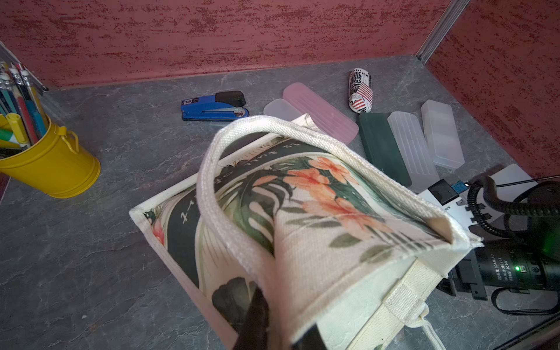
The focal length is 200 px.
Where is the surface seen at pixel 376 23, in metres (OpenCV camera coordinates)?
(0.301, -0.431, 0.600)

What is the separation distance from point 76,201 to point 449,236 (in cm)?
52.7

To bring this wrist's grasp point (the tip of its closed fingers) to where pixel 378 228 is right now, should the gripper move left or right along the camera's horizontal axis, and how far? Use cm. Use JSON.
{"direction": "right", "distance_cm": 4.8}

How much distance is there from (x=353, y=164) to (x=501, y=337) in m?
0.425

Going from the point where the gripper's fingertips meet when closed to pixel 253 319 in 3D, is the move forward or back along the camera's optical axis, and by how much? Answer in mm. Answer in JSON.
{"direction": "back", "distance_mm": 28}

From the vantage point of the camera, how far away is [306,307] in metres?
0.065

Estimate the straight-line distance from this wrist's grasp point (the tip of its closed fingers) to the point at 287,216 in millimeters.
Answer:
31

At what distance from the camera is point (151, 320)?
28.7 centimetres

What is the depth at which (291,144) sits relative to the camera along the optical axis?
0.184 m

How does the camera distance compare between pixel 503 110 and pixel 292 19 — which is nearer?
pixel 292 19

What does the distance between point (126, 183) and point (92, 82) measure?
0.333m

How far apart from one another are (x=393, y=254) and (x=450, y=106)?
734 mm

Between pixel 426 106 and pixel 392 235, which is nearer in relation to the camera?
pixel 392 235

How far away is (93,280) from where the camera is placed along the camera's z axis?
0.304 m

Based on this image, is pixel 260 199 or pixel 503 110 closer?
pixel 260 199

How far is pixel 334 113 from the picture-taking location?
0.505 metres

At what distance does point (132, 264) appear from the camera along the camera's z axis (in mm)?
319

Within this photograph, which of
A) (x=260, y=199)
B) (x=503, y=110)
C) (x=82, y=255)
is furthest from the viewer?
(x=503, y=110)

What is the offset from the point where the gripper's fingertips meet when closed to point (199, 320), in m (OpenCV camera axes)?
(-0.116, 0.154, 0.197)

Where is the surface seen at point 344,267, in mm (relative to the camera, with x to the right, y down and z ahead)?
(25, 33, 74)

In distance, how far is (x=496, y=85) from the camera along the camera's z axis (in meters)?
0.576

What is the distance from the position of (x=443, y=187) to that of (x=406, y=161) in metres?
0.168

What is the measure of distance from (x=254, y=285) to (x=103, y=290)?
0.341m

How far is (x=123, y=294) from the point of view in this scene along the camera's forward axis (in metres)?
0.299

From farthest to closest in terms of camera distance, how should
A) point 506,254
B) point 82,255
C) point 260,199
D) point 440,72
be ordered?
point 440,72
point 82,255
point 506,254
point 260,199

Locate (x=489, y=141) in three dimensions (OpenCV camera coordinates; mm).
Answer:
(580, -82, 535)

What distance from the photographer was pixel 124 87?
50.4cm
